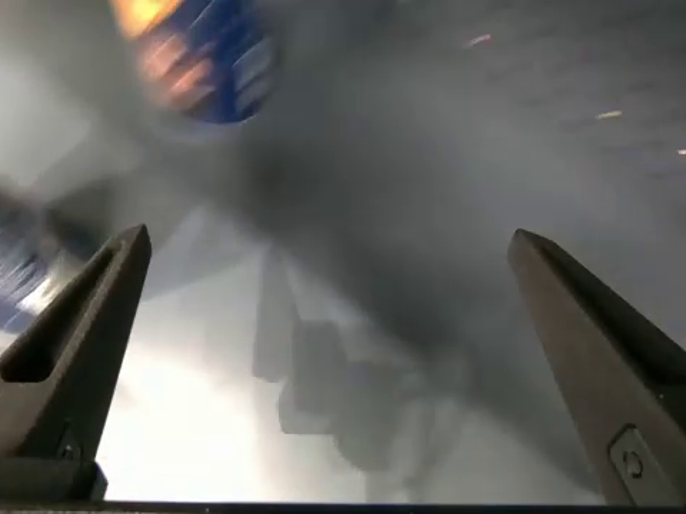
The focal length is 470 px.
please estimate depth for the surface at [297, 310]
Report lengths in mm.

246

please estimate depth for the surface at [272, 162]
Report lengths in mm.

273

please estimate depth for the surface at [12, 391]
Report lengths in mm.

70

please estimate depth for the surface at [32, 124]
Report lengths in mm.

266

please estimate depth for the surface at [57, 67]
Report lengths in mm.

282

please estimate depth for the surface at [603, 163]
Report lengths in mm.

270

